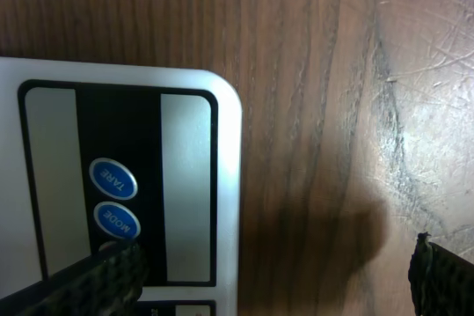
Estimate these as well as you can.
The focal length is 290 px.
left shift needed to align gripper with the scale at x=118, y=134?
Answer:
yes
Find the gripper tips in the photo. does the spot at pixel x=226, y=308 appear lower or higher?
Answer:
Lower.
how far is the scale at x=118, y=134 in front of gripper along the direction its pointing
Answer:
Approximately 0.8 cm.
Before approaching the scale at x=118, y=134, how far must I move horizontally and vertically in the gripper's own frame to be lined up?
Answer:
4.7 cm left and 4.1 cm up.
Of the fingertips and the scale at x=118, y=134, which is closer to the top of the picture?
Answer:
The scale at x=118, y=134.
